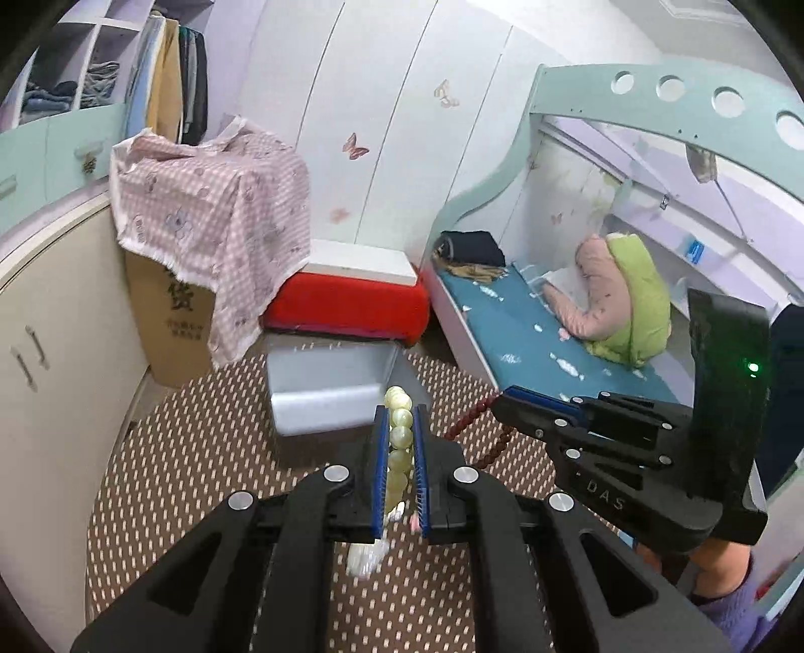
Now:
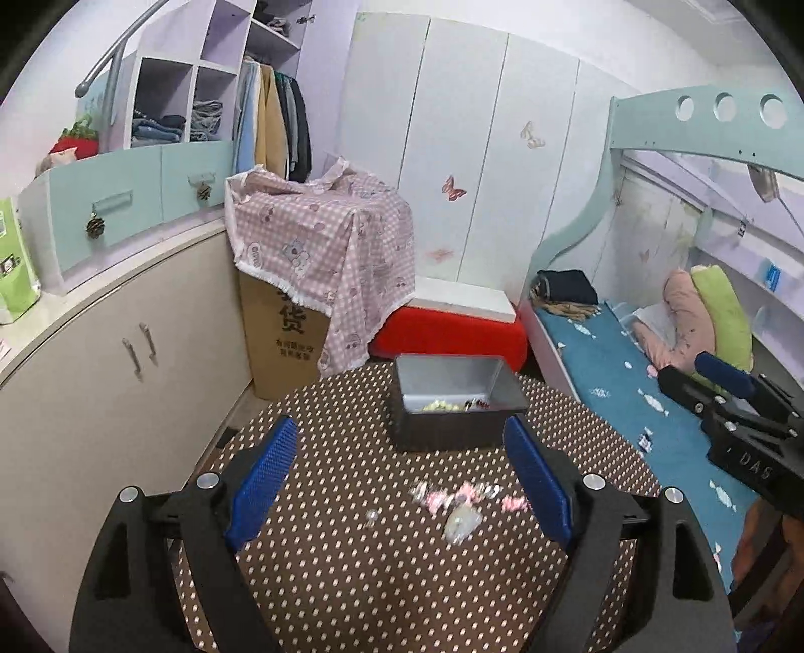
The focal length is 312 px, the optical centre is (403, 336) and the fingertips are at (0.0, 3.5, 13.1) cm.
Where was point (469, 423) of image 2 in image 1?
[351, 434]
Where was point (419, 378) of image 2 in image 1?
[299, 372]
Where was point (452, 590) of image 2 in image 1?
[370, 629]
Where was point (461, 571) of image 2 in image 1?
[375, 607]
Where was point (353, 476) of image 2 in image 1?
[230, 494]
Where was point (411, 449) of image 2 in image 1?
[287, 461]
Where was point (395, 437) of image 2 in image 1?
[271, 443]
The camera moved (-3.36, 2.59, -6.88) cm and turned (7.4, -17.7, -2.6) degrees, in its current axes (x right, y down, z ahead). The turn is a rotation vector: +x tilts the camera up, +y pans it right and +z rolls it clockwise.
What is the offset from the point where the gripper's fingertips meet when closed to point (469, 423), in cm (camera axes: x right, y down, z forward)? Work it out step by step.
In image 1: (351, 434)
Lens distortion: small
Without the rotation = (351, 434) rotated by (-7.4, 17.7, 2.6) degrees = (443, 480)
Disparity in y = 480 − 423 = 57 px
Pixels from centre = 480 − 336 = 144 px
Depth = (focal length × move down − pixels from centre × move ahead) ÷ disparity = (312 × 2.59 − 144 × (-6.88)) ÷ 57 = (808.08 − (-990.72)) ÷ 57 = 1798.8 ÷ 57 = 31.6 cm
Right of the camera ≈ 7.0 cm
Down from the camera ≈ 9.2 cm
From the fingertips = (right, down, depth) − fingertips = (7.0, 9.2, 31.6) − (0.0, 3.5, 13.1) = (7.0, 5.7, 18.5) cm
Is that point where the fingertips would close? no
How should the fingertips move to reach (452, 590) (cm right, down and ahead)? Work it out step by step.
In image 1: (370, 629)
Lens distortion: too large to triangulate
Estimated depth ≈ 19.9 cm
Right of the camera ≈ 4.2 cm
Down from the camera ≈ 21.7 cm
From the fingertips = (right, down, depth) − fingertips = (4.2, 21.7, 19.9) − (0.0, 3.5, 13.1) = (4.2, 18.2, 6.8) cm
Is that point where the fingertips would close? no
